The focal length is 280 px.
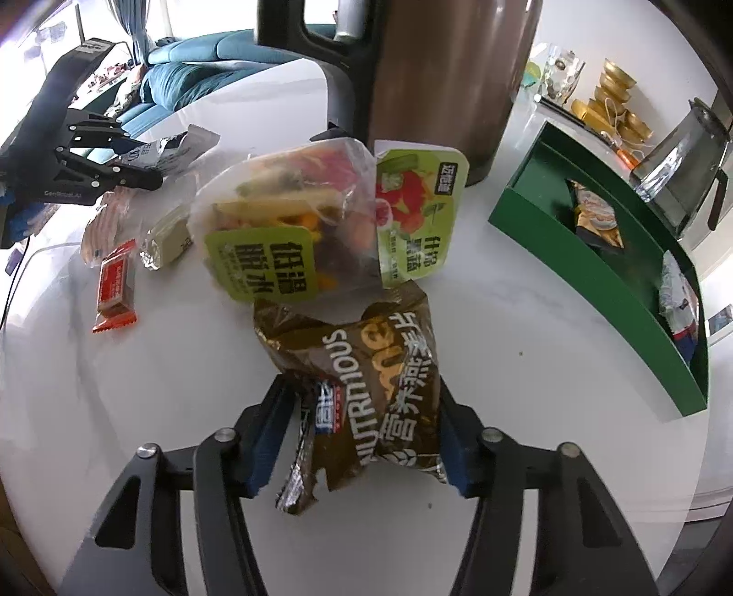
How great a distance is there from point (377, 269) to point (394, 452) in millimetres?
78

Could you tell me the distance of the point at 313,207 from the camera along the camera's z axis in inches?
3.45

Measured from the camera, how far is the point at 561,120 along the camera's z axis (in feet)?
1.020

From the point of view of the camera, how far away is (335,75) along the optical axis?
0.105 meters

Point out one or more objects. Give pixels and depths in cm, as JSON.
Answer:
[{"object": "crumpled brown oat packet", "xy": [367, 362], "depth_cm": 8.5}, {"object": "green tray", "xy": [596, 294], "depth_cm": 13.4}]

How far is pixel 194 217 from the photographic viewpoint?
0.084 metres

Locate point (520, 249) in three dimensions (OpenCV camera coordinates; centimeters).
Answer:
(10.3, -3.7, 15.8)

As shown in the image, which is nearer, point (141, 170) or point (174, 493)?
point (174, 493)

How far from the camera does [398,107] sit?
0.117m

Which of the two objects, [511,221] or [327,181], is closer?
[327,181]

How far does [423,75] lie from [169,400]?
19.7 cm

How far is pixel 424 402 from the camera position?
3.39 inches

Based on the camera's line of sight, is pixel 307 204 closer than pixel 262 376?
Yes

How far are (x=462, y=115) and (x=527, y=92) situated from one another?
482mm

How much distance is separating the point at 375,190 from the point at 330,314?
0.200 ft

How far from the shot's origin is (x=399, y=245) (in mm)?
120

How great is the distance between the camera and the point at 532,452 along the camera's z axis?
0.069 metres

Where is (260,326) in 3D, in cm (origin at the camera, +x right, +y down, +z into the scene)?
(-3.6, 0.7, 9.8)
